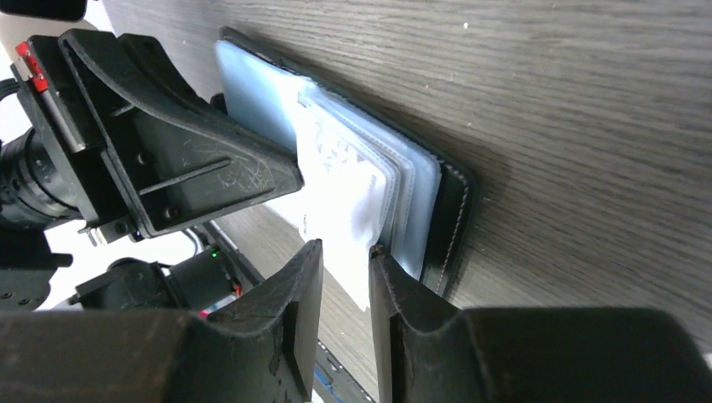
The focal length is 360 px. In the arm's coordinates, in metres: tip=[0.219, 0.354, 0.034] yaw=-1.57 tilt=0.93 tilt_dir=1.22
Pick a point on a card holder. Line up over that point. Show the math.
Card holder: at (461, 182)
Spot straight below the gripper: (358, 242)
Gap right in the picture: about 0.036 m
Gap up in the picture: about 0.042 m
Picture right, in the arm's axes = (cos(yaw), sin(yaw)) = (cos(-1.57), sin(-1.57)) = (0.001, -1.000)
Picture up, in the arm's axes = (-sin(yaw), cos(yaw)) = (1.000, 0.001)
Move = gap right * picture right + gap up * picture up = 0.036 * (0.001, -1.000) + 0.042 * (1.000, 0.001) = (0.042, -0.036) m
Target = tip + move = (0.219, 0.354) + (0.042, -0.036) = (0.261, 0.318) m
Distance to move = sqrt(0.042^2 + (-0.036)^2) = 0.055 m
Lined up before the move (within 0.02 m)? 0.055 >= 0.02, so no
